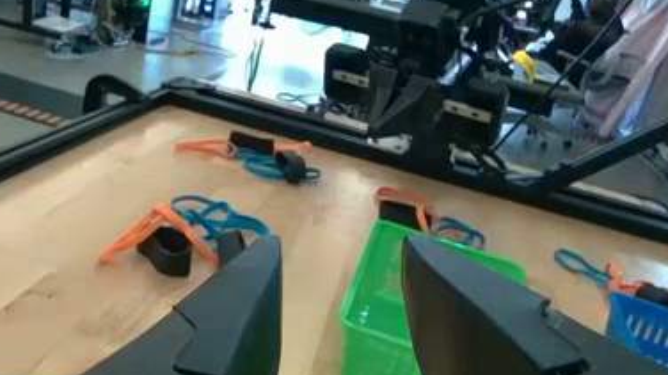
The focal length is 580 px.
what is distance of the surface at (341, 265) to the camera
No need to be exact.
I'd say 0.49 metres.
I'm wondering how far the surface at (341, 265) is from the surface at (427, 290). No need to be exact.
The distance is about 0.40 metres.
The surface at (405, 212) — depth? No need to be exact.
Close to 0.60 metres.
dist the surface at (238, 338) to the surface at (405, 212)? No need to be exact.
About 0.54 metres, straight-line.
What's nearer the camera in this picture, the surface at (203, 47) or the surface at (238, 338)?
That would be the surface at (238, 338).
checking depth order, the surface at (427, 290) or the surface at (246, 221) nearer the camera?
The surface at (427, 290).
